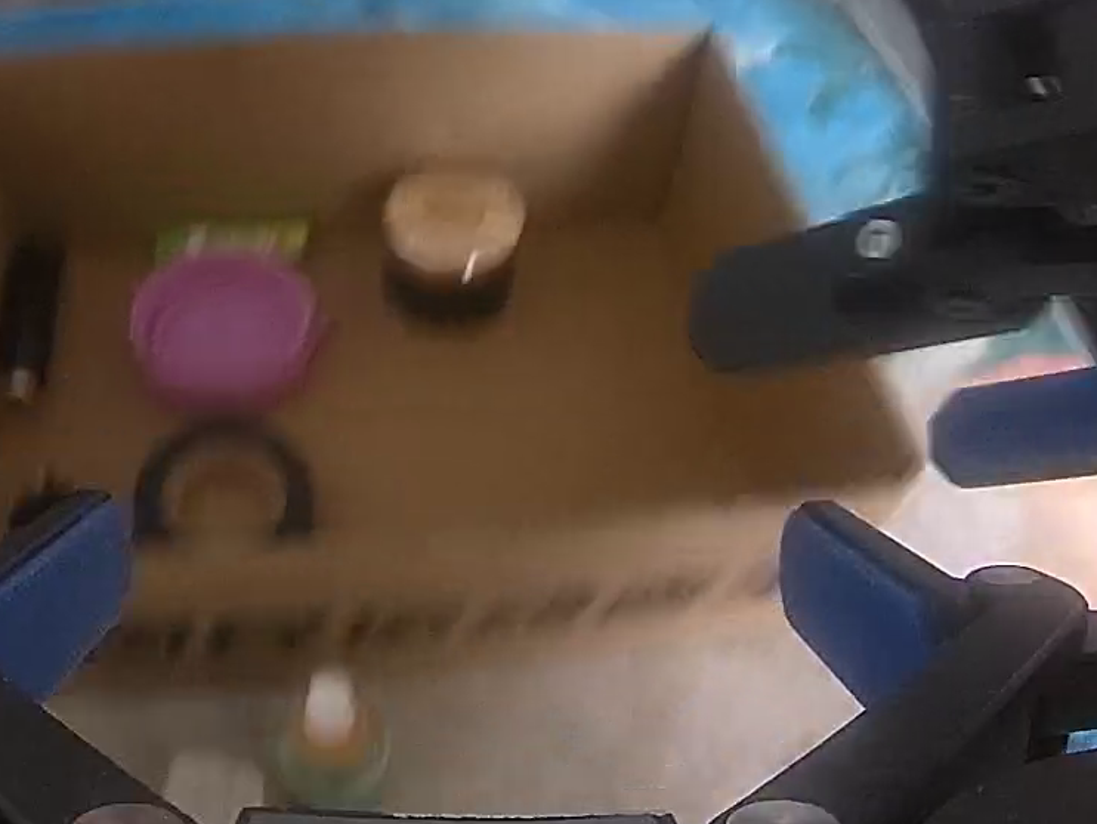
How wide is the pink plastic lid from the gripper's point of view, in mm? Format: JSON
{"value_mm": 76}
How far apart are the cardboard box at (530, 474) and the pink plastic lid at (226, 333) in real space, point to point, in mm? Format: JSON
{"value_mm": 131}
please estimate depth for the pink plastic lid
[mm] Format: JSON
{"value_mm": 436}
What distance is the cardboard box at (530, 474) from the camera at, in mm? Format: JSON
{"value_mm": 413}
